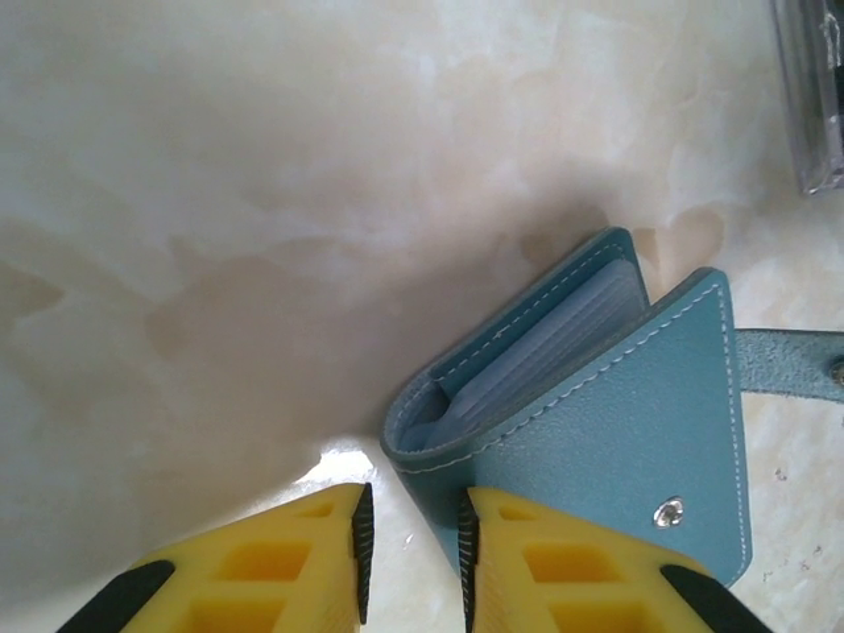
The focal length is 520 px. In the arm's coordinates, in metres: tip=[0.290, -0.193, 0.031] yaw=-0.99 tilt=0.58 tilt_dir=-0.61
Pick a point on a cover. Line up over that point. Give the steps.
Cover: pixel (620, 422)
Spot straight below the gripper: (417, 510)
Error right in the image ≈ 0.038 m
Error up in the image ≈ 0.013 m
Image right, in the arm's axes = (cos(yaw), sin(yaw)) = (cos(-0.99), sin(-0.99)) = (0.549, -0.836)
Image up, in the arm's axes = (-sin(yaw), cos(yaw)) = (0.836, 0.549)
Move = error right × image right + error up × image up = 0.038 × (0.549, -0.836) + 0.013 × (0.836, 0.549) = (0.032, -0.025) m
Target = tip + move = (0.290, -0.193) + (0.032, -0.025) = (0.322, -0.218) m
Length of the move = √(0.032² + (-0.025)²) = 0.041 m
Lined up before moving (within 0.02 m)? 0.041 ≥ 0.02, so no
